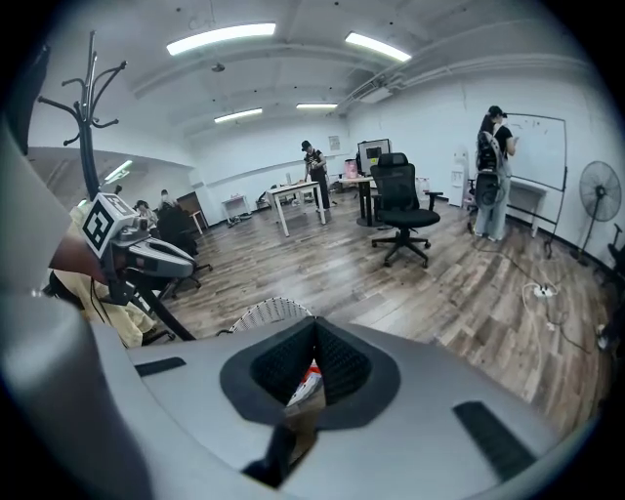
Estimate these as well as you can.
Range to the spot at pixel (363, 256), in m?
1.52
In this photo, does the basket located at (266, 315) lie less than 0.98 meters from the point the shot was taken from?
Yes
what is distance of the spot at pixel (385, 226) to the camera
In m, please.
2.11
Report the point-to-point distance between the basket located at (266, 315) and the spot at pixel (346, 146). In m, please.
6.38
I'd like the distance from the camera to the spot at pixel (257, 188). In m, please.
4.79
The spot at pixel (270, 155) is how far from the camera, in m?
4.45
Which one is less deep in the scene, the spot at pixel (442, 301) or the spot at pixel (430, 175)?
spot at pixel (442, 301)
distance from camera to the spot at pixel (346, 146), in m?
5.11
